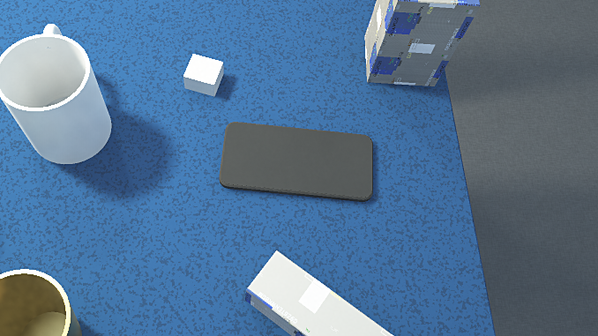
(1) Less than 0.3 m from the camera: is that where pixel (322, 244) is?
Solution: No
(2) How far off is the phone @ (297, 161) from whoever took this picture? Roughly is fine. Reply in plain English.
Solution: Somewhere near 0.55 m.
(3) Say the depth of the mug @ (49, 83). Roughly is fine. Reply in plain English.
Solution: The camera is 0.53 m from the mug @ (49, 83).
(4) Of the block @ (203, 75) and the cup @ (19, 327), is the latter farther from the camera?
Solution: No
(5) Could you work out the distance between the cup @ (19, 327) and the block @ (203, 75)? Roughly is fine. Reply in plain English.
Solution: ~0.29 m
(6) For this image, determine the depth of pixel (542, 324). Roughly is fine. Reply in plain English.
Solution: 1.17 m, roughly.
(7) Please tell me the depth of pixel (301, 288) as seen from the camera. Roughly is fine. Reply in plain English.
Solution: 0.47 m from the camera.
